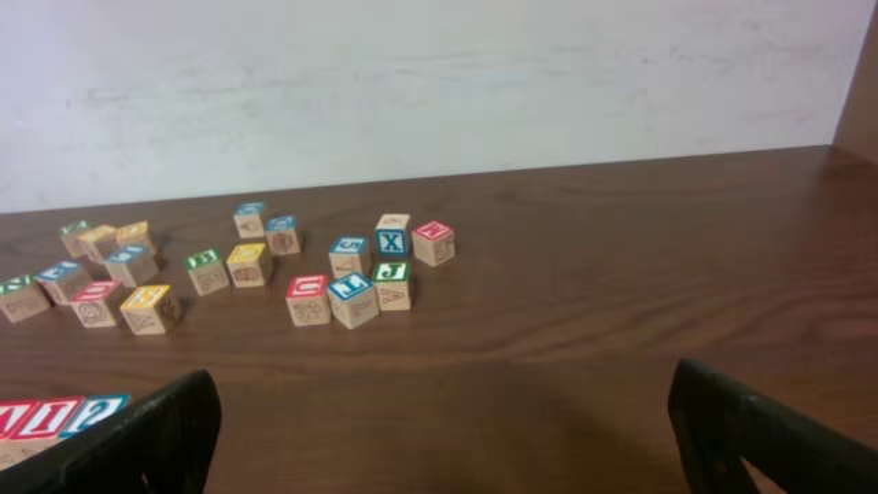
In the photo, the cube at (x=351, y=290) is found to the left of the gripper.
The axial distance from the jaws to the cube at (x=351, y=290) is 237 mm.
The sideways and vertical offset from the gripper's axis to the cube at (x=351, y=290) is 68 mm left and 110 mm down.
